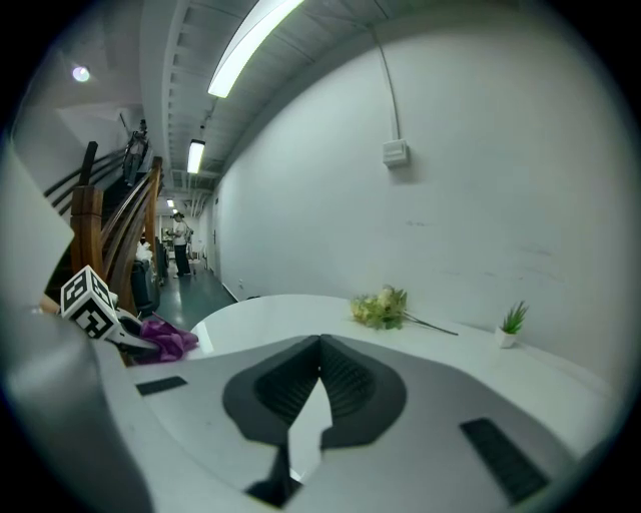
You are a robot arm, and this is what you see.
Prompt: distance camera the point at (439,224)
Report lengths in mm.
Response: 415

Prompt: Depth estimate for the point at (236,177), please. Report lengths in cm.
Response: 177.1

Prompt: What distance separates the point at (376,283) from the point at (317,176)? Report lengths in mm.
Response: 616

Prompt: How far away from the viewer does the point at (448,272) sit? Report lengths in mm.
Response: 404

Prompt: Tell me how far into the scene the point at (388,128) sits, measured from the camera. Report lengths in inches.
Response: 18.8

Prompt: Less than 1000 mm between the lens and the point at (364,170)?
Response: yes

